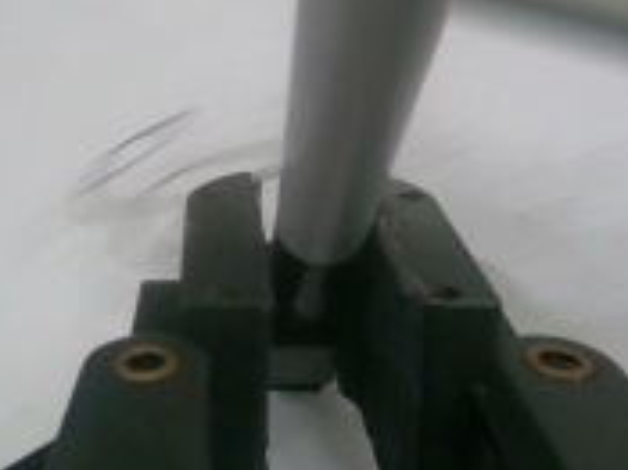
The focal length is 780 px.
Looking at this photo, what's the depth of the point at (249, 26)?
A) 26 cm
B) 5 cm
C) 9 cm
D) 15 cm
D
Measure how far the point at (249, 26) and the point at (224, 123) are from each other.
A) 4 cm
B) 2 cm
B
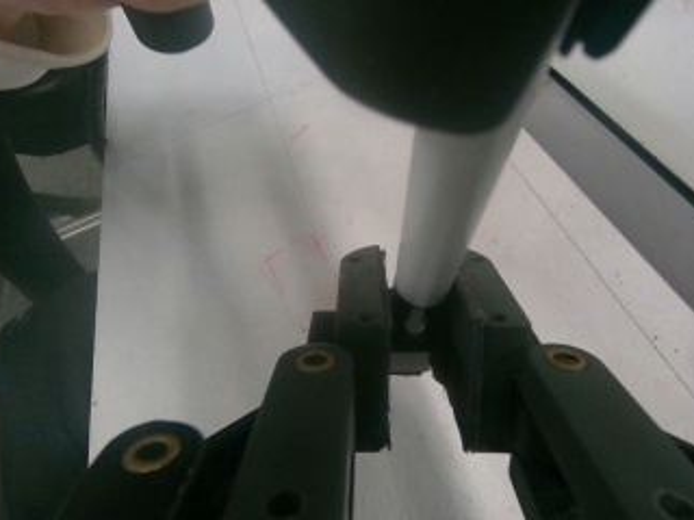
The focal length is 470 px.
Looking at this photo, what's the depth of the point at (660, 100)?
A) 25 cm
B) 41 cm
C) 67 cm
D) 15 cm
D
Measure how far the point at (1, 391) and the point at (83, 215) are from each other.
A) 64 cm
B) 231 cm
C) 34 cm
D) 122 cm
D
